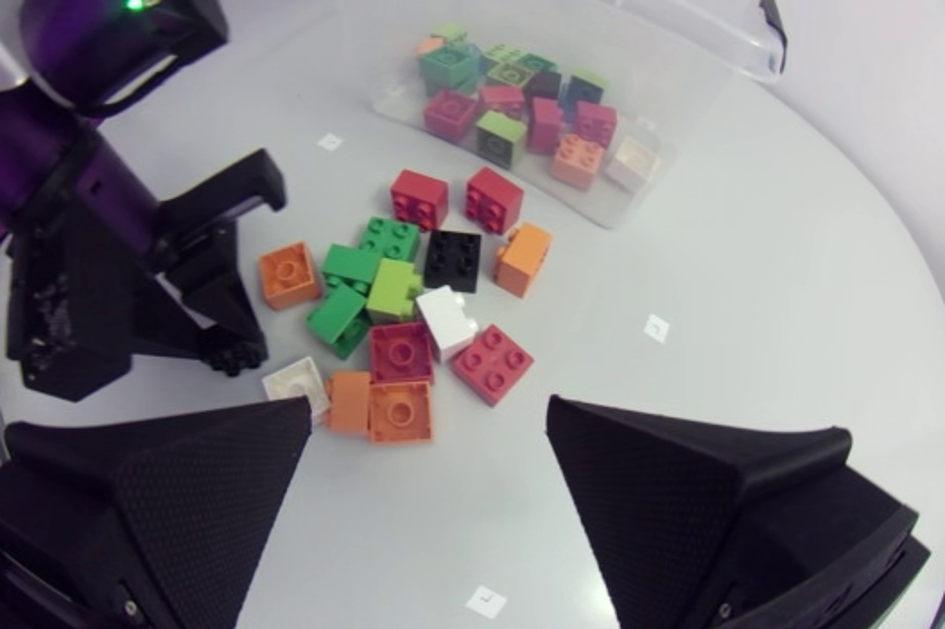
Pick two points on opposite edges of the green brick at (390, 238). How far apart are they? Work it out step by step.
Actual span ≈ 3.4 cm
Opposite edges: (364, 232), (416, 245)
Span in the image = √((416 - 364)² + (245 - 232)²) = 54 px
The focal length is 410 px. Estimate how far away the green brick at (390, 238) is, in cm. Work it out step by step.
Depth = focal length × actual span / span in the image = 410 × 3.4 / 54 = 25.8 cm
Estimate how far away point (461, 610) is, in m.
0.175
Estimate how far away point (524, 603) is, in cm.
17.4
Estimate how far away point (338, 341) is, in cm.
23.0
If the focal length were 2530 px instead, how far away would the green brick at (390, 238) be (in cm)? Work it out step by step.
Depth = focal length × actual span / span in the image = 2530 × 3.4 / 54 = 159.3 cm
